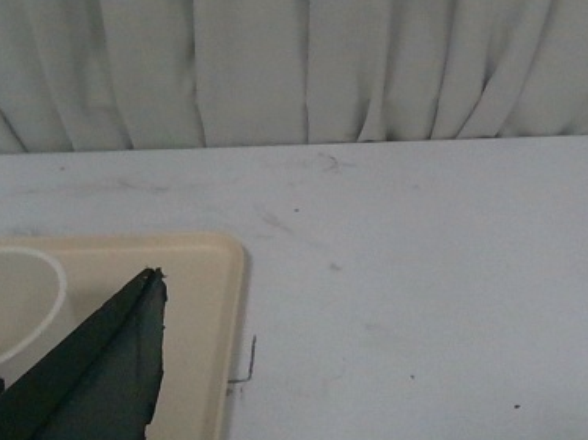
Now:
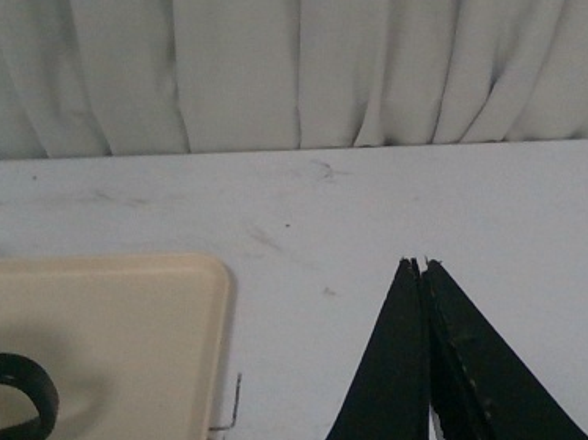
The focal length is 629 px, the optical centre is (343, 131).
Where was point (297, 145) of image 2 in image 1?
[305, 139]
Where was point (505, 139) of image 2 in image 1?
[498, 134]
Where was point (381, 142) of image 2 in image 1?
[382, 137]
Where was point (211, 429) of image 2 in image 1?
[230, 381]
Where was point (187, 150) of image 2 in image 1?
[203, 144]
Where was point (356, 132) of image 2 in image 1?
[359, 128]
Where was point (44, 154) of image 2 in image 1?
[71, 148]
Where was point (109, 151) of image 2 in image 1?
[130, 145]
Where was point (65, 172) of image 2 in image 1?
[90, 163]
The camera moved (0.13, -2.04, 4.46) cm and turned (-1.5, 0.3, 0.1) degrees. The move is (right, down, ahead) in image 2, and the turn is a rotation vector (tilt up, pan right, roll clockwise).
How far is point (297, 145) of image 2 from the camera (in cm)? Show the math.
Same point in image 1: (305, 139)
Lens distortion: small
Corrected for the turn = (305, 139) rotated by (1.5, -0.3, -0.1) degrees = (302, 123)
Shift in y = 123 - 145 = -22 px
Pixels from centre = 123 - 131 = -8 px
Depth = (focal length * move down - pixels from centre * move ahead) / shift = (629 * (-2.04) - (-8) * 4.46) / (-22) = (-1283.16 - (-35.68)) / (-22) = -1247.48 / (-22) = 56.7 cm
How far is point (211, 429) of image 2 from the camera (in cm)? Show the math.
Same point in image 1: (230, 381)
Lens distortion: small
Corrected for the turn = (230, 381) rotated by (1.5, -0.3, -0.1) degrees = (228, 363)
Shift in y = 363 - 429 = -66 px
Pixels from centre = 363 - 131 = 232 px
Depth = (focal length * move down - pixels from centre * move ahead) / shift = (629 * (-2.04) - 232 * 4.46) / (-66) = (-1283.16 - 1034.72) / (-66) = -2317.88 / (-66) = 35.1 cm
